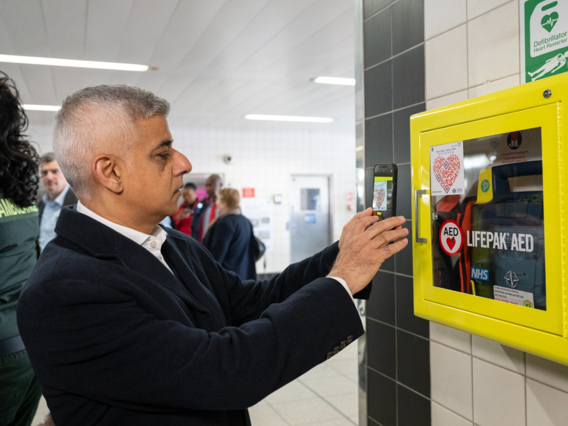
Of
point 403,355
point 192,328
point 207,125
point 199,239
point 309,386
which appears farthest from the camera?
point 207,125

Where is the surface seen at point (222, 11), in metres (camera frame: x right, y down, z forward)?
(-0.45, -1.47, 3.47)

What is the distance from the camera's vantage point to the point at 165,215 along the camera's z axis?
122 cm

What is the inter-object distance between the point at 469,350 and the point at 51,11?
3479mm

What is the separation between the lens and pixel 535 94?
1037mm

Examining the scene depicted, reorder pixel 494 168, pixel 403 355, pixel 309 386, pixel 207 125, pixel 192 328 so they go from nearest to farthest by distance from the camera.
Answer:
1. pixel 192 328
2. pixel 494 168
3. pixel 403 355
4. pixel 309 386
5. pixel 207 125

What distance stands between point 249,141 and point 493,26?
8036 millimetres

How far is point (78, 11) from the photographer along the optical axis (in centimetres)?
340

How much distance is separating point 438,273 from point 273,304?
1.80 feet

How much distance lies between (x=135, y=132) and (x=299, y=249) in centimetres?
880

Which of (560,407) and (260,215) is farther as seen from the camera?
(260,215)

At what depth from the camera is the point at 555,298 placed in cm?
101

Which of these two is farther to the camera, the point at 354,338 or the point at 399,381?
the point at 399,381

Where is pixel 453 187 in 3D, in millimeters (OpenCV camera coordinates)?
(459, -69, 1295)

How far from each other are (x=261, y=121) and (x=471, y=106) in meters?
7.25

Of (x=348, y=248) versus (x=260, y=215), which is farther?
(x=260, y=215)

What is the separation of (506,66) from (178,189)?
962mm

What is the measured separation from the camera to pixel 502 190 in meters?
1.17

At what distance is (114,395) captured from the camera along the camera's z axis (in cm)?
93

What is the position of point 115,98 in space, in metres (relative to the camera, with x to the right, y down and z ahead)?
(-0.39, -0.27, 1.10)

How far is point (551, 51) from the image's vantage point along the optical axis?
1.20m

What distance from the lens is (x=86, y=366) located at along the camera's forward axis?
3.06ft

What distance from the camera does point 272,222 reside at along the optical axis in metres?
9.45
